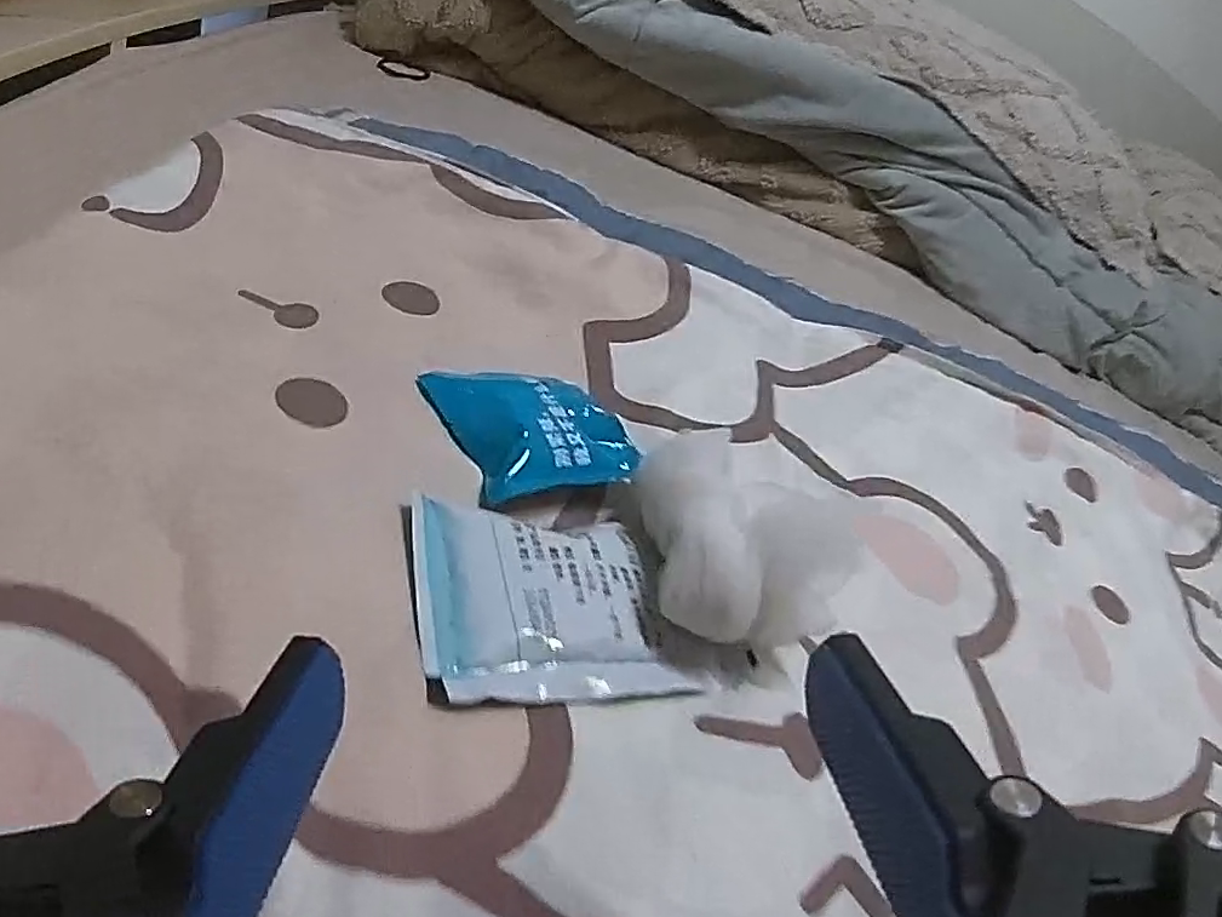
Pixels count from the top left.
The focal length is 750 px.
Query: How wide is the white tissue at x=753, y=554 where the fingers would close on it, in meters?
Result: I'd put it at 0.067 m.
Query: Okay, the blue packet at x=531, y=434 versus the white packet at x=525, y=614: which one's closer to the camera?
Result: Going with the white packet.
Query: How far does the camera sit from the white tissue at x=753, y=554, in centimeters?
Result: Looks like 20.1 cm.
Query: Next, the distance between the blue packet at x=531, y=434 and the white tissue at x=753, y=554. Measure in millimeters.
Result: It comes to 84 mm.
